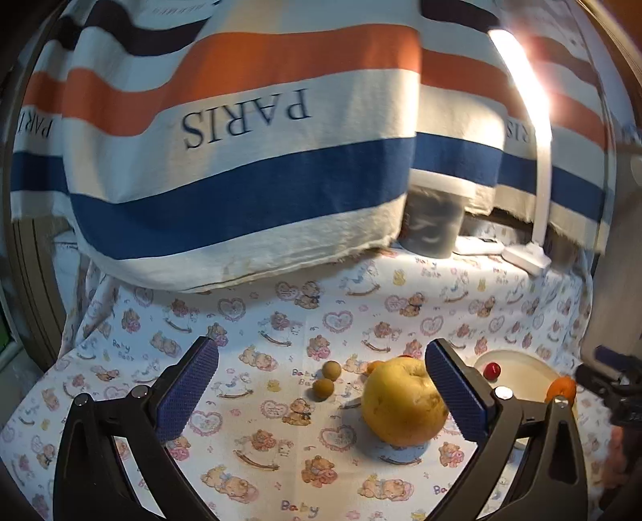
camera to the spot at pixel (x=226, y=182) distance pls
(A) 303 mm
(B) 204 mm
B
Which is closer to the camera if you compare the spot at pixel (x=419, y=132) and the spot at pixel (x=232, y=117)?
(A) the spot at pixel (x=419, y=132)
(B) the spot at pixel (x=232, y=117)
B
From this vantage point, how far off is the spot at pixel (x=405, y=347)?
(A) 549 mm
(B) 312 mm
B
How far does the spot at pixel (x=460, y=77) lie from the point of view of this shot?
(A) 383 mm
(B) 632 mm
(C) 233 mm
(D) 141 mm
C
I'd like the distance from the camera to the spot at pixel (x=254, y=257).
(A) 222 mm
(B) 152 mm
A
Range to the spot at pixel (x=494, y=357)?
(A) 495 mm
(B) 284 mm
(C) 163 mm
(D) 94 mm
B
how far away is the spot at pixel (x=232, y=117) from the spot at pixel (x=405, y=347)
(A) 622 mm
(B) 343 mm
B
